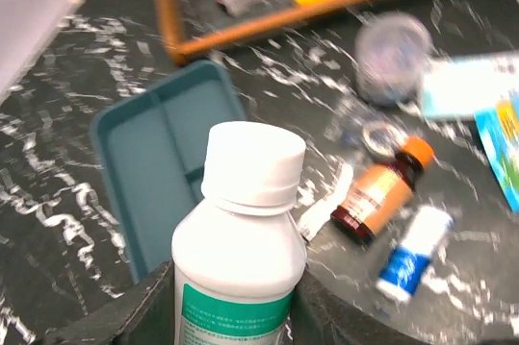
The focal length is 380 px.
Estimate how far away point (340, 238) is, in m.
0.353
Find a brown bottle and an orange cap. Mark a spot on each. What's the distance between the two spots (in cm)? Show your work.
Brown bottle: at (385, 186), depth ≈ 31.0 cm
Orange cap: at (415, 146), depth ≈ 31.8 cm
Difference in the image plane ≈ 4.6 cm
Depth difference = 31.8 - 31.0 = 0.8 cm
Straight-line distance = √(difference in the image plane² + depth difference²) = √(4.6² + 0.8²) = 4.7 cm
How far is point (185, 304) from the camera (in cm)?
12.3
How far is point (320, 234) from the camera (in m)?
0.358
